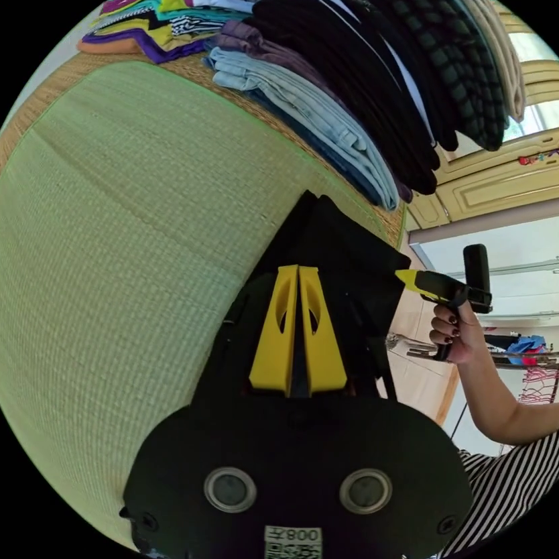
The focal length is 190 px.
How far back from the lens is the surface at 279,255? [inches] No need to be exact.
11 in
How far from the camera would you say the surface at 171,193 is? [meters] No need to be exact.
0.22 m
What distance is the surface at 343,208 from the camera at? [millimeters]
345 mm
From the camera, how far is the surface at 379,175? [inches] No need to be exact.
13 in
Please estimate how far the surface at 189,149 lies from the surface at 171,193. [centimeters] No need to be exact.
8 cm
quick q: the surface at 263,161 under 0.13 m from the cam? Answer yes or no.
no
